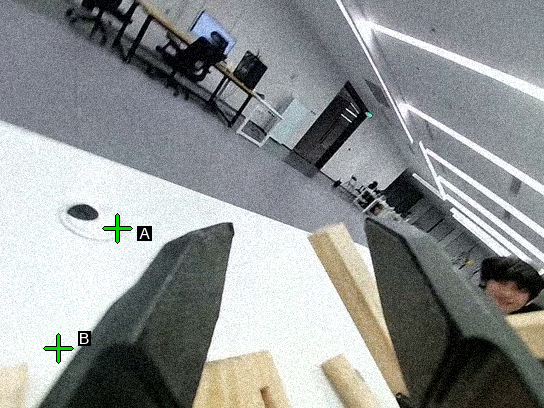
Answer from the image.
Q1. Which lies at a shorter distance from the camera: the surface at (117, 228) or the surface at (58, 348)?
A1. From the camera's viewpoint, the closer of the surface at (117, 228) and the surface at (58, 348) is the surface at (58, 348).

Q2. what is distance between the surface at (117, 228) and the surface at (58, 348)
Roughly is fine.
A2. Measured point to point, the surface at (117, 228) and the surface at (58, 348) are 156 mm apart.

